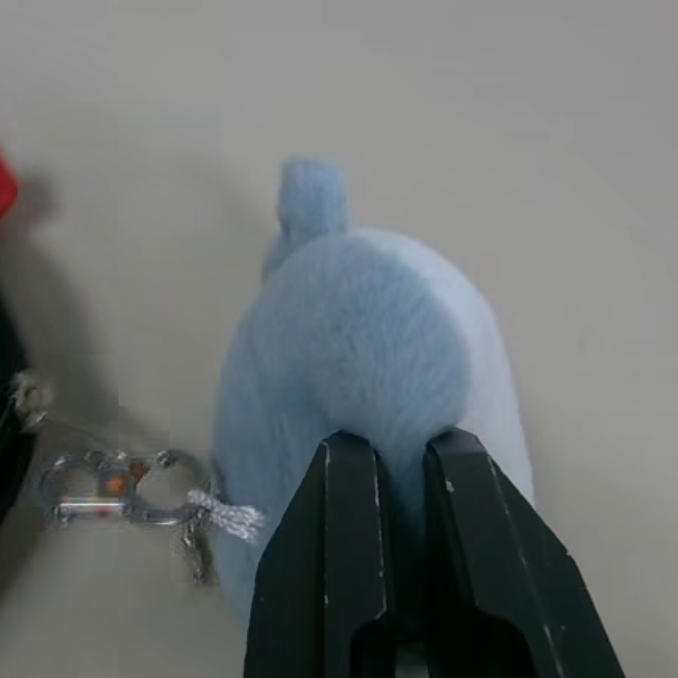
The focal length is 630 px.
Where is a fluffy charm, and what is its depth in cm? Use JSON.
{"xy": [365, 339], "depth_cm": 8.8}
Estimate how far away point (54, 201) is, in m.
0.179
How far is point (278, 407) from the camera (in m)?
0.102
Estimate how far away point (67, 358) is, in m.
0.157
